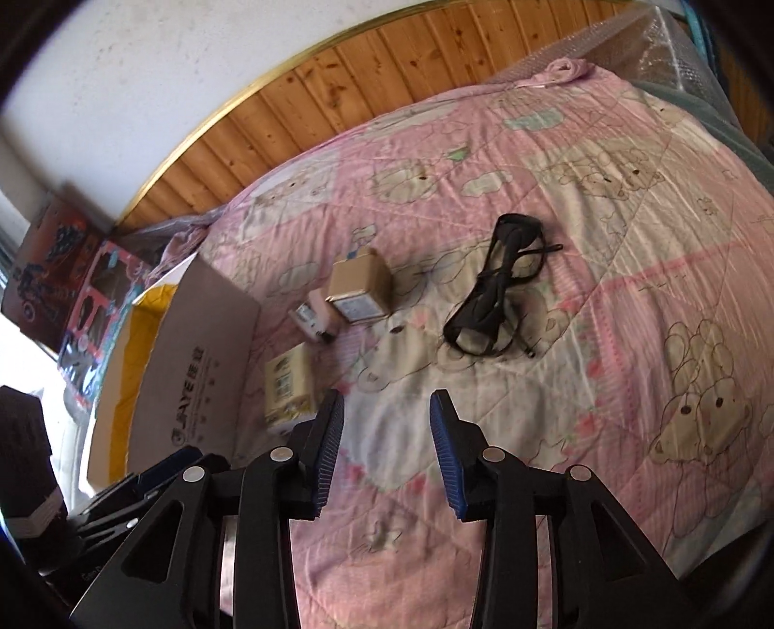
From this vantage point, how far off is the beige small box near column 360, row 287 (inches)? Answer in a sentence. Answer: In this image, the depth of the beige small box near column 360, row 287 is roughly 10.0 inches.
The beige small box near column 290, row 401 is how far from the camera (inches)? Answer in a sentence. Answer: Along the camera's viewing axis, the beige small box near column 290, row 401 is 9.7 inches out.
